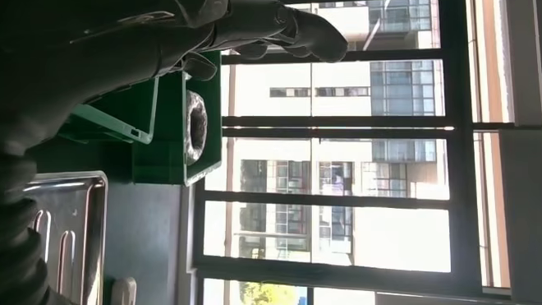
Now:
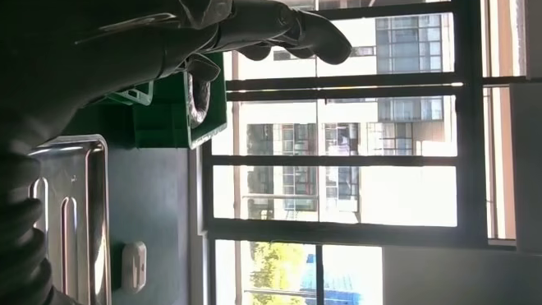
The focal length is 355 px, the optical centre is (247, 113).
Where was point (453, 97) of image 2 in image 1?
[445, 140]
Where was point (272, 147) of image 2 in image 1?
[265, 184]
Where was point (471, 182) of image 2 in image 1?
[464, 227]
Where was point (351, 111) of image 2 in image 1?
[346, 150]
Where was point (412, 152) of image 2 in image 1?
[406, 193]
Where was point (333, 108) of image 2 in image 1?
[328, 147]
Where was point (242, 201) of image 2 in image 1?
[233, 239]
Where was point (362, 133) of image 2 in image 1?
[356, 172]
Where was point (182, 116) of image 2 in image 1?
[179, 154]
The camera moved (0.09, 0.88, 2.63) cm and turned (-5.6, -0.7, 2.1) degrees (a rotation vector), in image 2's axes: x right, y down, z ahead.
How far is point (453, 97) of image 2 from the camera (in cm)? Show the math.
In image 1: (445, 140)
Lens distortion: small
Corrected for the turn = (445, 140) rotated by (5.6, 0.7, -2.1) degrees = (451, 98)
Shift in x = 451 - 453 = -2 px, too small to triangulate
Estimated depth ≈ 181.8 cm
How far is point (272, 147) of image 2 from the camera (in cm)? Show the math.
In image 1: (265, 184)
Lens distortion: small
Corrected for the turn = (265, 184) rotated by (5.6, 0.7, -2.1) degrees = (271, 148)
Shift in x = 271 - 272 = -1 px, too small to triangulate
Estimated depth ≈ 209.5 cm
